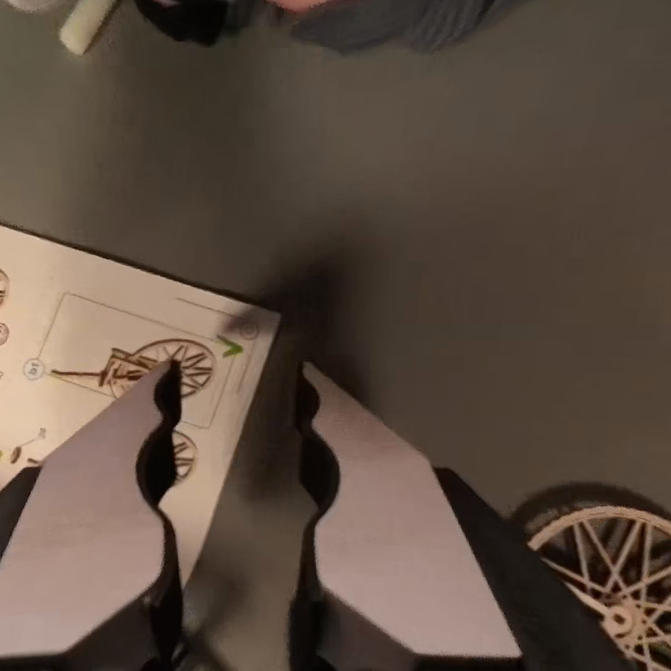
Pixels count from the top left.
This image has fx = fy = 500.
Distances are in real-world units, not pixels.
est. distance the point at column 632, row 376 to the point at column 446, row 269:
6.7 cm
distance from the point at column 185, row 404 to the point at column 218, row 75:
12.1 cm
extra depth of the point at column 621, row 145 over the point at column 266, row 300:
2.7 cm
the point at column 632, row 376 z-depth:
17.9 cm
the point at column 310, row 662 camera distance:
14.3 cm
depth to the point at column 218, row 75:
19.4 cm
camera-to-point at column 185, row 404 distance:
16.0 cm
